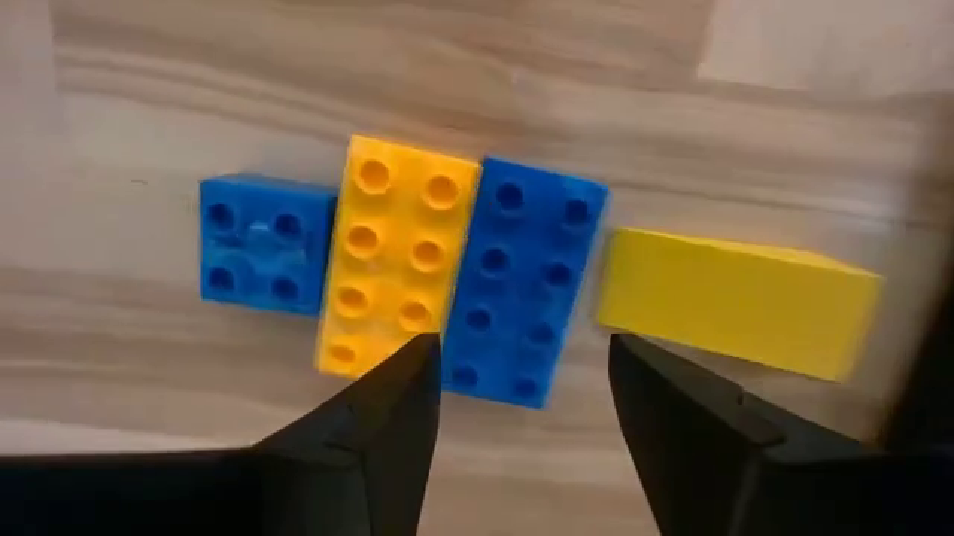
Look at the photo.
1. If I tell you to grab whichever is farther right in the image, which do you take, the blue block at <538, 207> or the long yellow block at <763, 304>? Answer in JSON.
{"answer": "the long yellow block"}
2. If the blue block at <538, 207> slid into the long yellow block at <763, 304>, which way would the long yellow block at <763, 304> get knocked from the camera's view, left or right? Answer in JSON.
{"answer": "right"}
